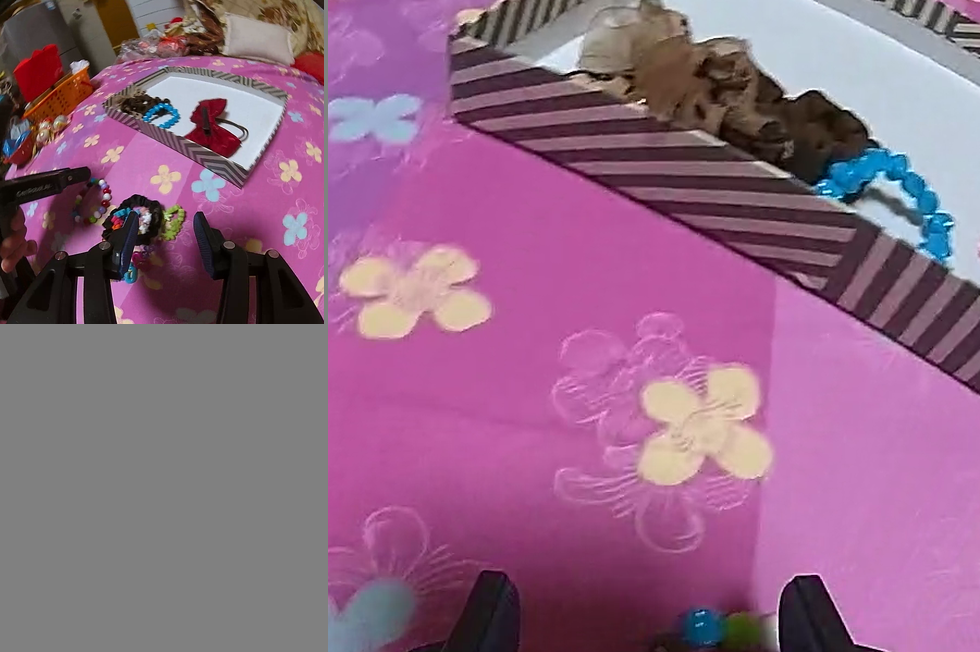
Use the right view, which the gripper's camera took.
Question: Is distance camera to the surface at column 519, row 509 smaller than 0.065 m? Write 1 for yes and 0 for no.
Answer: 0

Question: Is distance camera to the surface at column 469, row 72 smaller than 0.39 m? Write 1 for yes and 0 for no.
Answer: 1

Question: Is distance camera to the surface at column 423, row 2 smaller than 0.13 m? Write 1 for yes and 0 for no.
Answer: 0

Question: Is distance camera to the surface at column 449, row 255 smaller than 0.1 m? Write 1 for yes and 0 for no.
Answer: 0

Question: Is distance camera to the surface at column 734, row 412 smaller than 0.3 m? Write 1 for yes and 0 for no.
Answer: 1

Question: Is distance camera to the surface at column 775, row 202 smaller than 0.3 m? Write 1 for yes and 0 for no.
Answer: 1

